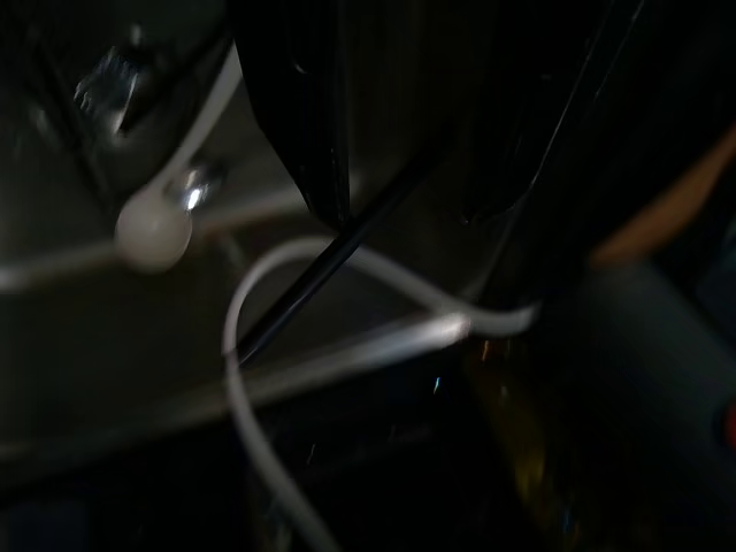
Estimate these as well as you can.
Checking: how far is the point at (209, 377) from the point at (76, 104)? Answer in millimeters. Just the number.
256
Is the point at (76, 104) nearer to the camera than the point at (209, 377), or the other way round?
point at (76, 104)
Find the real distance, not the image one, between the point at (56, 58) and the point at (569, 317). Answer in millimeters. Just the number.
456
